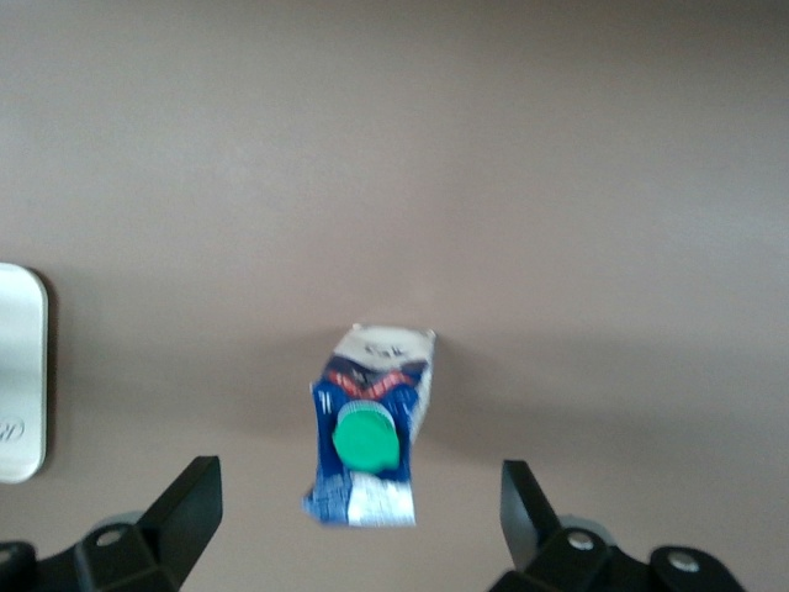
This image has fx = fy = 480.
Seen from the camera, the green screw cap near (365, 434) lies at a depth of 10 in.
